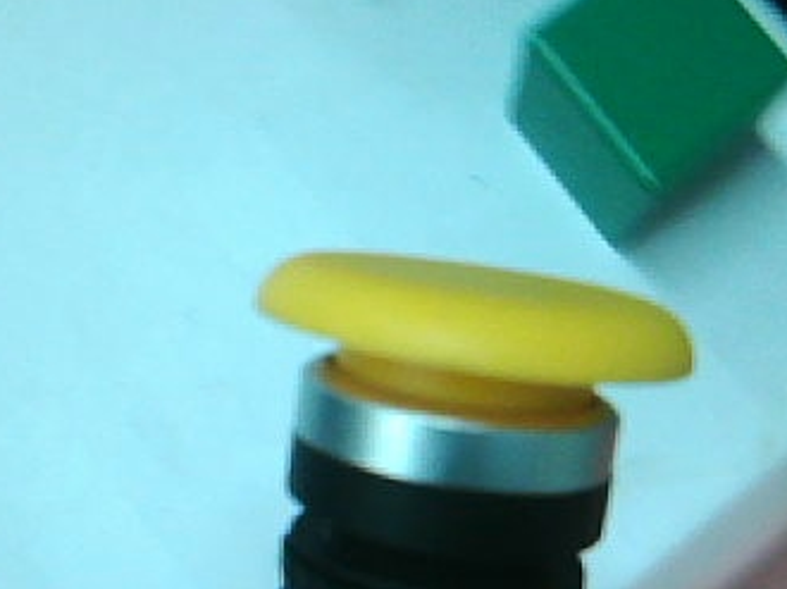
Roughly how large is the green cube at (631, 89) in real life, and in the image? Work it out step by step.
True size ≈ 6.1 cm
Edges: (547, 162), (735, 1)
Size in the image = √((735 − 547)² + (162 − 1)²) = 248 px
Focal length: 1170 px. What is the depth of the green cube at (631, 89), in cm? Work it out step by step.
Distance from the camera = focal length × true size ÷ size in the image = 1170 × 6.1 ÷ 248 = 28.8 cm
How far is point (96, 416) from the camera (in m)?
0.316
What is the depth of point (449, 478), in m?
0.094
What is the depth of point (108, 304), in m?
0.320
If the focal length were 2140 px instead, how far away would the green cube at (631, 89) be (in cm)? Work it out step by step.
Distance from the camera = focal length × true size ÷ size in the image = 2140 × 6.1 ÷ 248 = 52.6 cm
